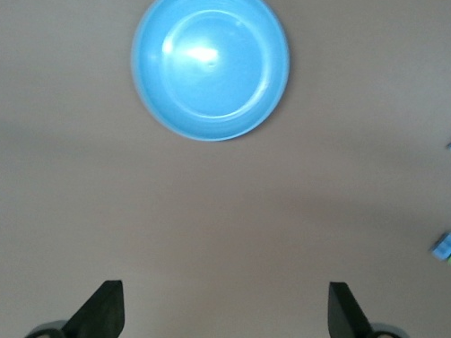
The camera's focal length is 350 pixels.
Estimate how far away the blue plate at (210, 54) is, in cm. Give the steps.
Real size ≈ 20.1 cm
Edge pixels: (132, 60), (288, 60)
Size in pixels = 288 − 132 = 156 px
Distance = focal length × real size ÷ size in pixels = 350 × 20.1 ÷ 156 = 45.1 cm
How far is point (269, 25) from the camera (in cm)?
43.7
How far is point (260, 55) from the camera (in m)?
0.455
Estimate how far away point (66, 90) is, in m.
0.487
